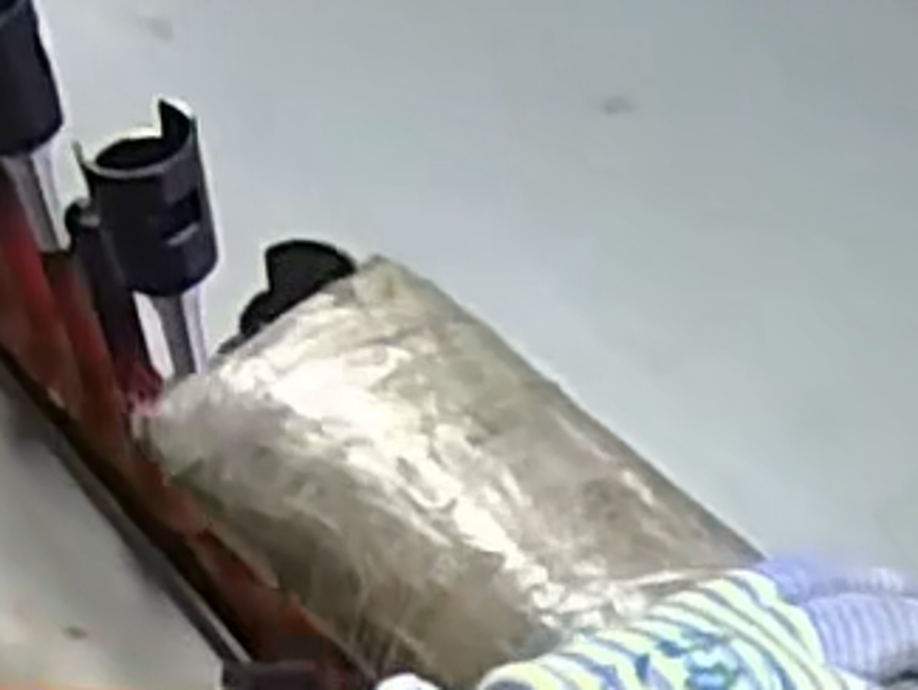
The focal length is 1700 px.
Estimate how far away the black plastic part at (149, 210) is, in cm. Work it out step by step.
Edges: (158, 101), (191, 289)
Real size ≈ 7.0 cm
Size in the image = sqrt((191 - 158)^2 + (289 - 101)^2) = 191 px
Depth = focal length * real size / size in the image = 1700 * 7.0 / 191 = 62.3 cm
